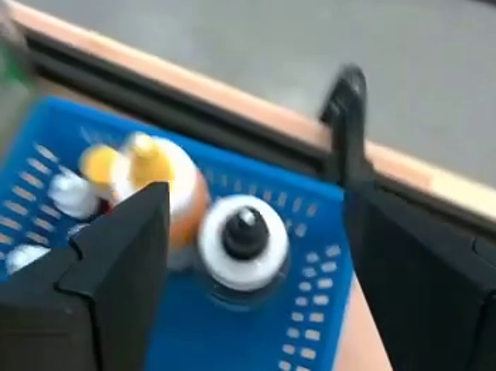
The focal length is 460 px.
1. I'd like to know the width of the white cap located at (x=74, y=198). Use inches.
~0.9 inches
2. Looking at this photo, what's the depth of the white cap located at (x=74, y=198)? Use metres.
~0.208 metres
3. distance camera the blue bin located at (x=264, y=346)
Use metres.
~0.215 metres
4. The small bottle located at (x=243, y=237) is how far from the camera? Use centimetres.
~16.0 centimetres
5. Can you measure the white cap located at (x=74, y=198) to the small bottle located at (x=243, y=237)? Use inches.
~3.5 inches
